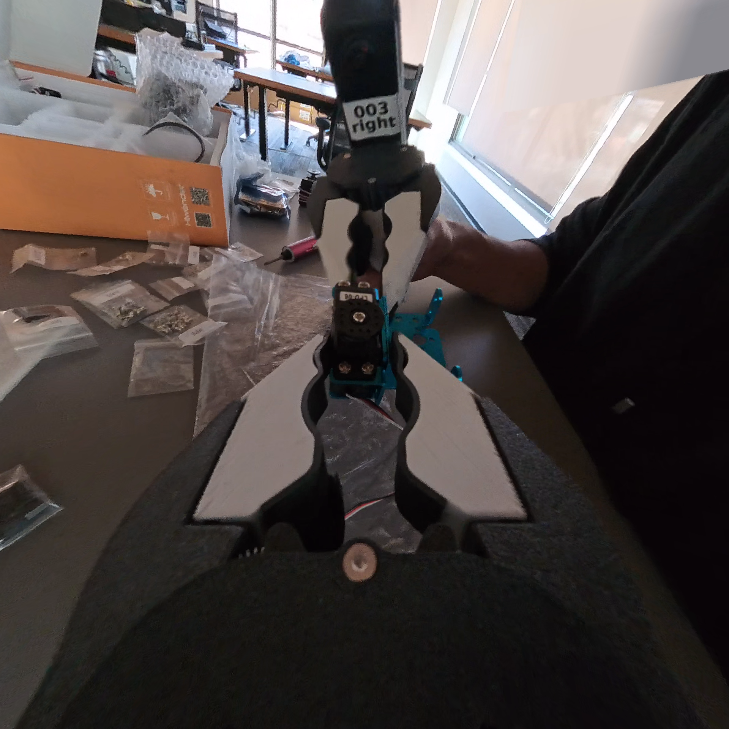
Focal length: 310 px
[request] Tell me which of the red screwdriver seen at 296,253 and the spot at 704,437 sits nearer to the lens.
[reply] the spot at 704,437
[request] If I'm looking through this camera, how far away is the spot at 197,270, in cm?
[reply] 32 cm
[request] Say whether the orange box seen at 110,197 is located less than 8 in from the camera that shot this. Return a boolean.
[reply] false
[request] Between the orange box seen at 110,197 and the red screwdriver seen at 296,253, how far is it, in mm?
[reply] 185 mm
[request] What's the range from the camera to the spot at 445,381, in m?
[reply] 0.10 m
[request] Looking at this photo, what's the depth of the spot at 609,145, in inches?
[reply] 81 in
